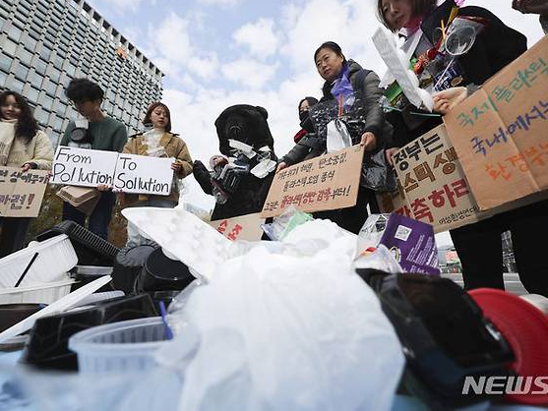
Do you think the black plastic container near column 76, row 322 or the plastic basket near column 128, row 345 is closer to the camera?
the plastic basket

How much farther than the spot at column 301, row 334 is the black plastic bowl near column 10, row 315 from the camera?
~37.5 centimetres

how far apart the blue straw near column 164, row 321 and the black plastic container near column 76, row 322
~12.4 centimetres

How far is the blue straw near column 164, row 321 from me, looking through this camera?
~43.4 centimetres

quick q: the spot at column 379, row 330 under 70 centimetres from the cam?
yes

